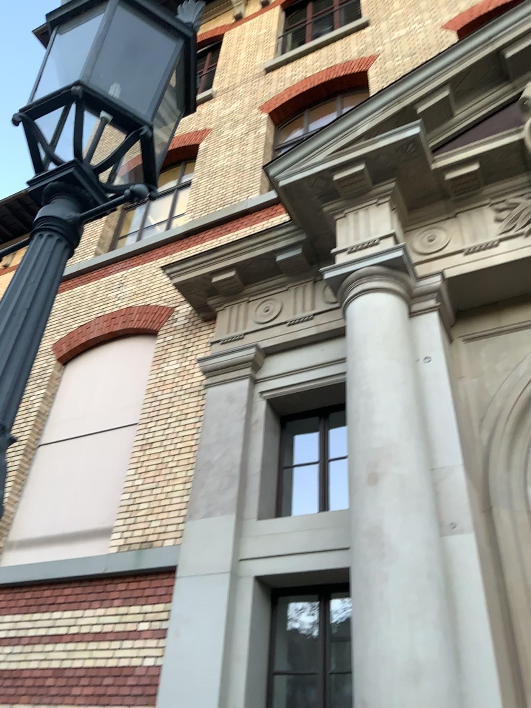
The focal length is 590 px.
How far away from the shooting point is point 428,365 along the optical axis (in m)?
4.66

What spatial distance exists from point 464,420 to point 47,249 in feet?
13.3

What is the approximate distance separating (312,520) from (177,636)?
54.4 inches

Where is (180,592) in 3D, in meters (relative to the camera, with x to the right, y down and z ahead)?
(-0.69, 1.99, 4.79)

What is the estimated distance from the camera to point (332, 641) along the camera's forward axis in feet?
15.1

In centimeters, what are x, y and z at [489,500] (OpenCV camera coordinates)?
(164, 112, 431)

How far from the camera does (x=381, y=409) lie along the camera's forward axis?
13.8 feet

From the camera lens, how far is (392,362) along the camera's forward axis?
4.49 meters

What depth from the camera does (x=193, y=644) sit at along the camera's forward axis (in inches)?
179

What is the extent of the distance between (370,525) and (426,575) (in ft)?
1.40

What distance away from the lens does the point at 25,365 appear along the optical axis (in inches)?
52.6

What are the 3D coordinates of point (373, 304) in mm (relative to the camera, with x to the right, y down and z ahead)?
(903, -354, 4891)

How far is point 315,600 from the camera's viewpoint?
475 centimetres

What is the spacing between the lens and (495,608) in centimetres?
386

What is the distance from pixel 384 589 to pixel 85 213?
2777 millimetres

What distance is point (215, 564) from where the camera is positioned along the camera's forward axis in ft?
16.1
